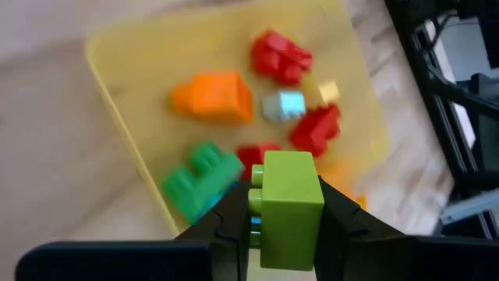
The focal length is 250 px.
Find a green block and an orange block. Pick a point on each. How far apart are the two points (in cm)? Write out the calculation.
Green block: at (192, 191), depth ≈ 19.6 cm
Orange block: at (214, 98), depth ≈ 19.4 cm
Gap across the image ≈ 7.3 cm
Depth gap = 19.6 - 19.4 = 0.2 cm
Straight-line distance = √(gap across the image² + depth gap²) = √(7.3² + 0.2²) = 7.3 cm
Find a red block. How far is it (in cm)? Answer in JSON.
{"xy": [317, 128], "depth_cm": 27.3}
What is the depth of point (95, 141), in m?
0.189
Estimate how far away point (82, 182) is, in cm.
18.3
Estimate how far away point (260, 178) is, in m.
0.094
